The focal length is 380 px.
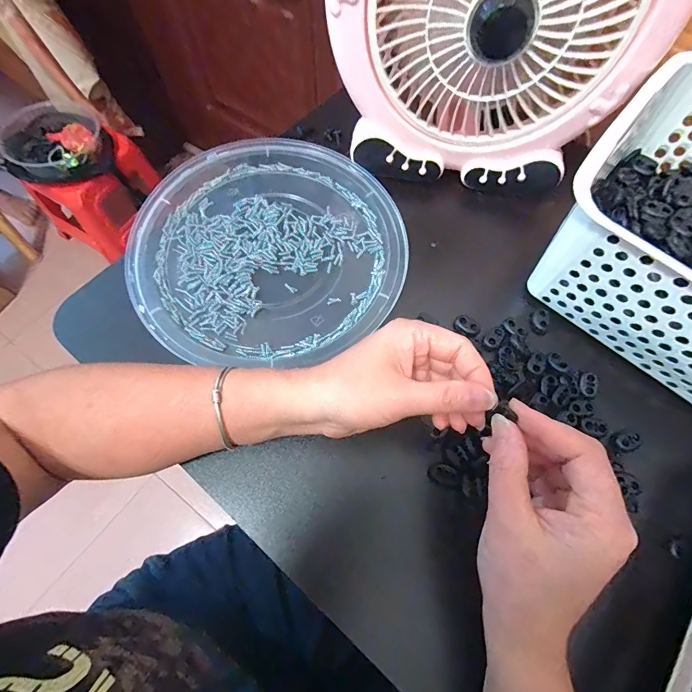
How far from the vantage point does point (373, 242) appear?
35.4 centimetres

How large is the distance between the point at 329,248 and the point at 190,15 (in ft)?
3.929

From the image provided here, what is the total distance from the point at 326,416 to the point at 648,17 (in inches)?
14.02

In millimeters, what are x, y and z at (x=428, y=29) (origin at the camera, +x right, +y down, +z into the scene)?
(62, -237, 285)

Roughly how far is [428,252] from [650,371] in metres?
0.227

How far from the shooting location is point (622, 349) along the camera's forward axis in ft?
1.006

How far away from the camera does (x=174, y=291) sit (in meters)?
0.330

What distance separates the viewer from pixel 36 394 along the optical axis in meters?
0.251

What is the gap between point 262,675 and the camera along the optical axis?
0.356 metres

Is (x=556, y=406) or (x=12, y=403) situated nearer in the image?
(x=12, y=403)

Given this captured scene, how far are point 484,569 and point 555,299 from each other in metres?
0.222

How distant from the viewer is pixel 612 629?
26.3 cm

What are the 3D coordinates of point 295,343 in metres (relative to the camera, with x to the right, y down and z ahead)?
(-0.042, -0.002, 0.313)

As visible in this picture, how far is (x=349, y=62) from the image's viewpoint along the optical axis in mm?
321

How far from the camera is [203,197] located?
366mm

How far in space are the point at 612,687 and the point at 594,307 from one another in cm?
25.5

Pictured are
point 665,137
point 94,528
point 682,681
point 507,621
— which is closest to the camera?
point 507,621

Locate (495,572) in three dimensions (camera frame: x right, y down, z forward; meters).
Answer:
(0.076, 0.115, 0.193)

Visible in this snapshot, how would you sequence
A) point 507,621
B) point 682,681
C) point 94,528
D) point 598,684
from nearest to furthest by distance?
point 507,621 → point 682,681 → point 598,684 → point 94,528

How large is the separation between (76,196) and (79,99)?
0.298m

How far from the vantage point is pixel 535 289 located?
13.05 inches

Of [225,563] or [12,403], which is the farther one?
[225,563]

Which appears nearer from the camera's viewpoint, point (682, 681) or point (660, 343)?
point (682, 681)
